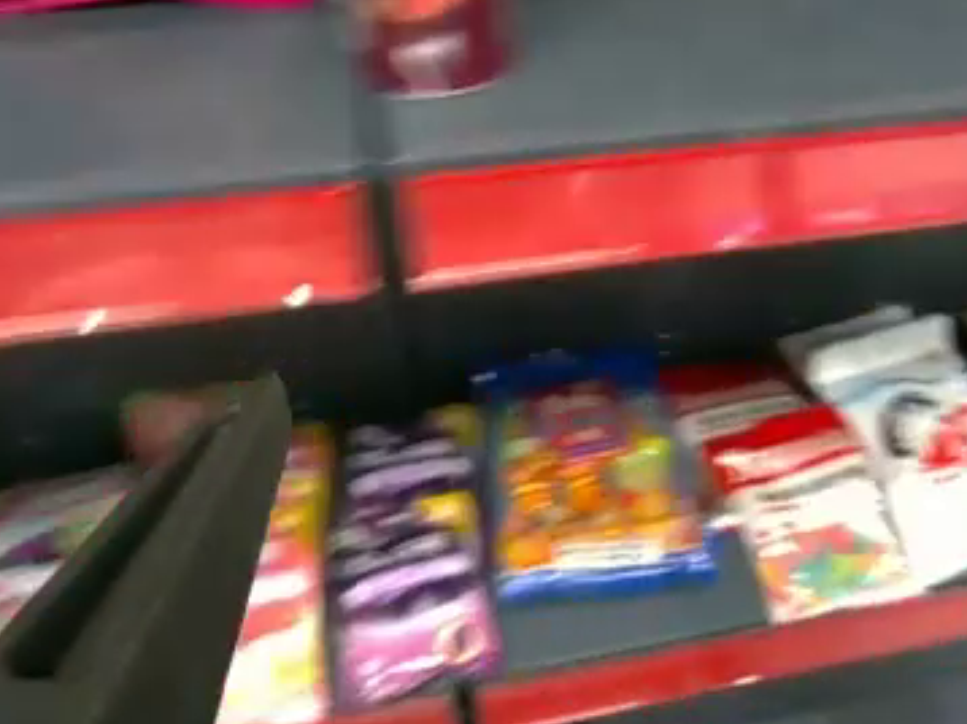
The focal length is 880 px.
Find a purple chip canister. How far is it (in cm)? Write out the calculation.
Position in the image: (430, 14)
Edges: (360, 22), (506, 22)
Span in pixels = 506 - 360 = 146 px
Physical span ~ 5.7 cm
Depth = focal length * physical span / span in pixels = 880 * 5.7 / 146 = 34.4 cm
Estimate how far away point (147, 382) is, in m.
0.719
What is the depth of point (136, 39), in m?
0.386
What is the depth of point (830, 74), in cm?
35.5
